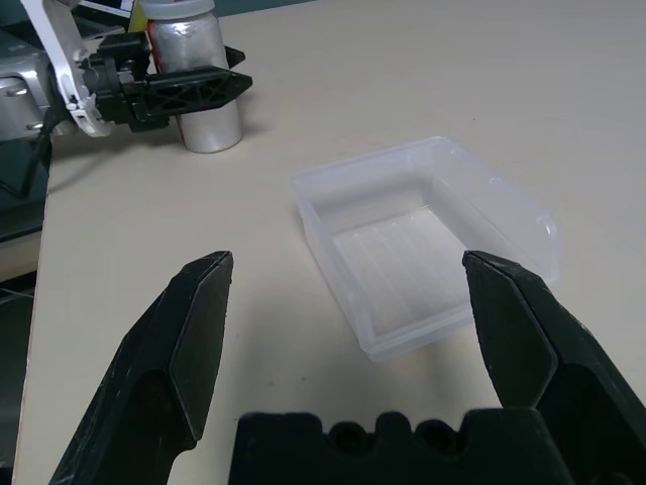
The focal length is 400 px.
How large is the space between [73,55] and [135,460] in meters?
0.312

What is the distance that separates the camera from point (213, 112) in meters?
0.335

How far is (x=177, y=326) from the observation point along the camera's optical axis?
0.274 ft

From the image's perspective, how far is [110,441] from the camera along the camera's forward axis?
0.062 metres

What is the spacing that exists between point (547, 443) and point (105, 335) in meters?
0.221

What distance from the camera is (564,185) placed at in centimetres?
28.8

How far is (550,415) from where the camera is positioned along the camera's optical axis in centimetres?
8.1

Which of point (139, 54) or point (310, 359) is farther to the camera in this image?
point (139, 54)

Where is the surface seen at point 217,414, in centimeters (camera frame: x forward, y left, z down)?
(18.9, 4.7, 8.2)

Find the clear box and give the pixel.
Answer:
(424, 244)

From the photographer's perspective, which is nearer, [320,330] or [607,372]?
[607,372]

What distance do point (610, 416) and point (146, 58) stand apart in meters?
0.347

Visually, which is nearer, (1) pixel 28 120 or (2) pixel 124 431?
(2) pixel 124 431

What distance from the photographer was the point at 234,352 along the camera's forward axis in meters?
0.214

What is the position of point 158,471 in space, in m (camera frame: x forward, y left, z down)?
(0.076, 0.030, 0.044)

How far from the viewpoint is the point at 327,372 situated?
201mm

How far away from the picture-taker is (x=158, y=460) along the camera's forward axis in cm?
7.7

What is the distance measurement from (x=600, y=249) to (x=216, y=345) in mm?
247

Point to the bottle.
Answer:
[211,130]
